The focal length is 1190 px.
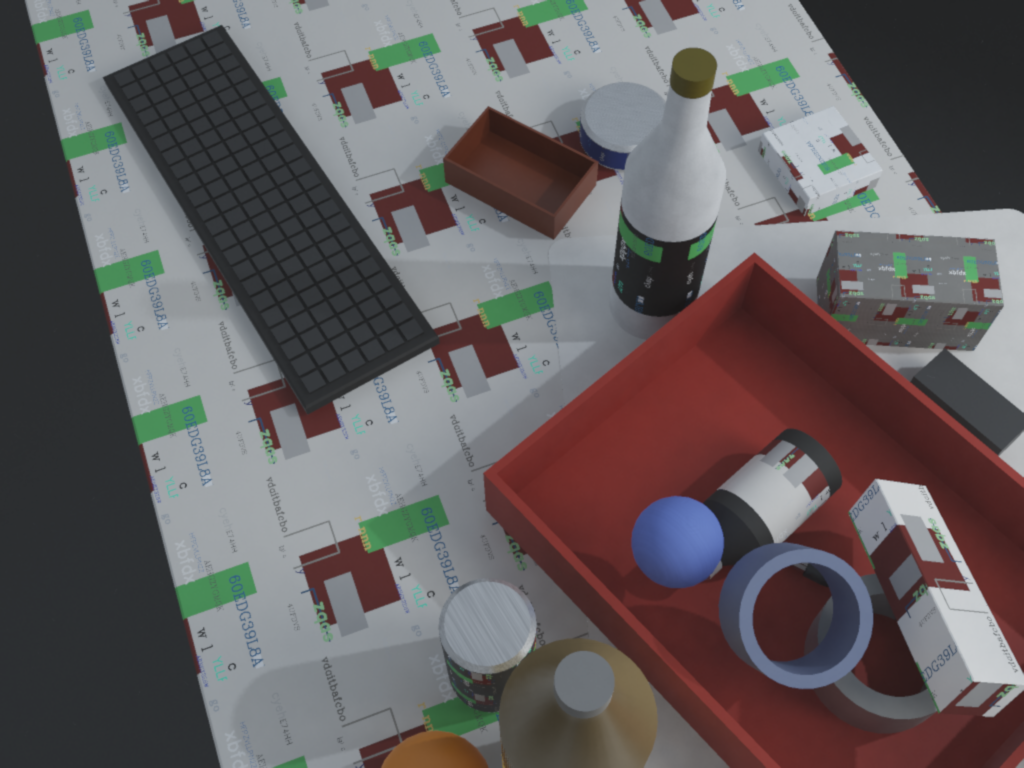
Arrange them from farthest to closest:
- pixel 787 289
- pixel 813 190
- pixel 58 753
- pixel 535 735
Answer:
1. pixel 58 753
2. pixel 813 190
3. pixel 787 289
4. pixel 535 735

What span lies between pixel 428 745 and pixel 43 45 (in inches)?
32.51

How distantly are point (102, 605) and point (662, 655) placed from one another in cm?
124.0

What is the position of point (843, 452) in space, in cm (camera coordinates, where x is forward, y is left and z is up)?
(98.4, -27.4, -5.7)

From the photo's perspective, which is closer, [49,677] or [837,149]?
[837,149]

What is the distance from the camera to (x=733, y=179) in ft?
3.679

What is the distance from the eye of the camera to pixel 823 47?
47.16 inches

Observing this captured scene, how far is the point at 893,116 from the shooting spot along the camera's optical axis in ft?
7.409

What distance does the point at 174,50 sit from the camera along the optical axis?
3.877 feet

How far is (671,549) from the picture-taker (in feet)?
2.749

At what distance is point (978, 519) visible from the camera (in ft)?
3.135

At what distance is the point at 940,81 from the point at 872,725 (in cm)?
175.3

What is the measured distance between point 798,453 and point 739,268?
0.167m

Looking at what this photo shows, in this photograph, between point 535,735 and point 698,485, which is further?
point 698,485

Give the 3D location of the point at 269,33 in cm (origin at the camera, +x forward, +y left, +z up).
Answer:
(121.4, 24.7, 35.8)

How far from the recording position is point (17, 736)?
5.682 feet

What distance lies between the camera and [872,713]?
83.9 centimetres
